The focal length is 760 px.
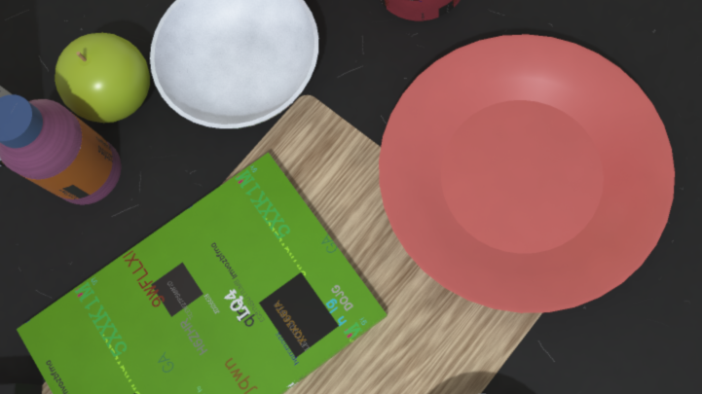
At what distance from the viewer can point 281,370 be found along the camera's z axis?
1.649 feet

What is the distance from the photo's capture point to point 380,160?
52.0cm

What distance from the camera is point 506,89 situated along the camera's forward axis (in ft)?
1.77

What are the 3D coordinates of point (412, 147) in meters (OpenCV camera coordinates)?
(0.043, -0.035, 0.529)

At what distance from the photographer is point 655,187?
496 mm

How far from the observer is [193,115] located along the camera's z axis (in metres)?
0.54

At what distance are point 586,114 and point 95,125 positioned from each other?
360mm

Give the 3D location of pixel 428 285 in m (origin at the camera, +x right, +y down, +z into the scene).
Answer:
(0.053, 0.060, 0.515)

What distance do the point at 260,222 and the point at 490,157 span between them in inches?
6.57

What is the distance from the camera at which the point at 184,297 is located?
524 mm

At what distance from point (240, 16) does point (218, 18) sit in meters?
0.02

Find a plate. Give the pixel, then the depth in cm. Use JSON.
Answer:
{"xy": [526, 173], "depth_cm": 52.4}

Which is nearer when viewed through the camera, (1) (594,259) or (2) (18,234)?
(1) (594,259)

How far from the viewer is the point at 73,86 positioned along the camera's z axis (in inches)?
20.75

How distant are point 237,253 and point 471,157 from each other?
17.6 centimetres

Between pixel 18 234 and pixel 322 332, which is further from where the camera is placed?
pixel 18 234

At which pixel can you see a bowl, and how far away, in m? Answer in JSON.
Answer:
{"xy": [234, 51], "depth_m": 0.576}

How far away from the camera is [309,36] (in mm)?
553

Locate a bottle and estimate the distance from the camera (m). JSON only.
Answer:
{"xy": [53, 148], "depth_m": 0.485}
